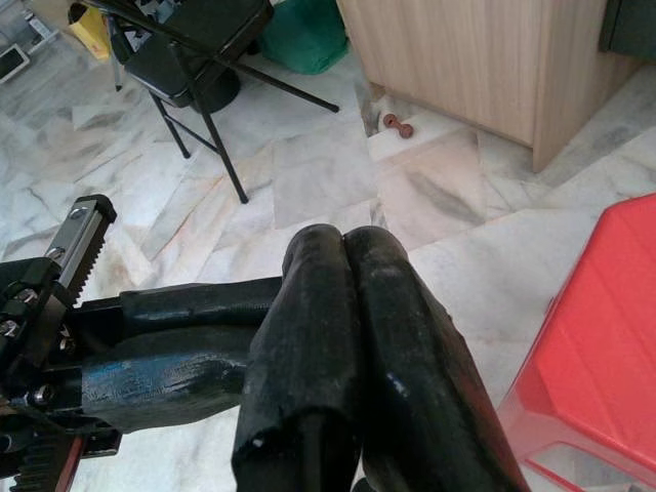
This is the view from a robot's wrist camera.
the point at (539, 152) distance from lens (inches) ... 35.7
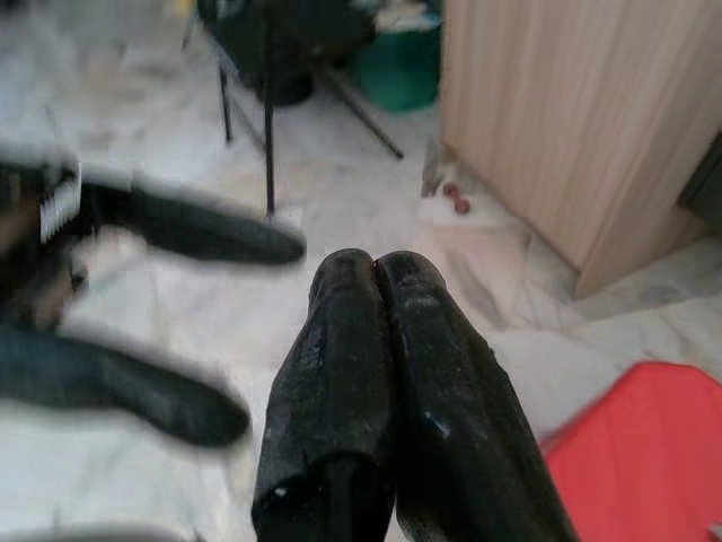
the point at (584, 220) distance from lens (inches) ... 34.2
